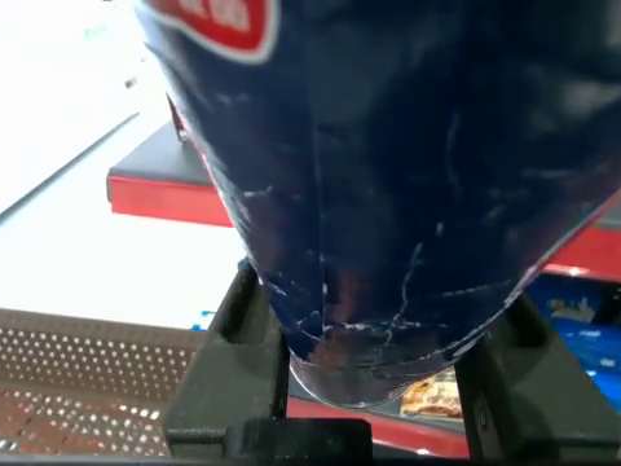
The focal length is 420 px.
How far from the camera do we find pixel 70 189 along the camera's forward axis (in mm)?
1761

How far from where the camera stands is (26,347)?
0.378 meters

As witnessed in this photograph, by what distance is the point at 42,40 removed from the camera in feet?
5.942

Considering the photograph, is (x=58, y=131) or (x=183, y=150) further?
(x=58, y=131)

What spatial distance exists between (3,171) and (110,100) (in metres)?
0.617

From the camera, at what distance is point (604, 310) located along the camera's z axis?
27.14 inches

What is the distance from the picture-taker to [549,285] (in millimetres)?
662

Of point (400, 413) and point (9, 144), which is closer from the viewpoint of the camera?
point (400, 413)

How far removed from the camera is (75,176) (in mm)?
1817

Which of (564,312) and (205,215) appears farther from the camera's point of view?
(564,312)

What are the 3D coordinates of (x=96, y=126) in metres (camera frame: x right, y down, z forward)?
(-0.975, -0.488, 2.045)

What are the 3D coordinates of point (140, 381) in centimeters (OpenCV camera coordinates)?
(-14.0, 12.4, 36.6)

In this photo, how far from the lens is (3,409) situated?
1.283ft

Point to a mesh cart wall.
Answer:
[22, 376]

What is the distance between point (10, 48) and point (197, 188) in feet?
5.757

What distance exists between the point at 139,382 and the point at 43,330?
88mm

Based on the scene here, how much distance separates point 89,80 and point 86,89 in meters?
0.047

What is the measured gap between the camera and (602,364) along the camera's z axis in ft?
1.860
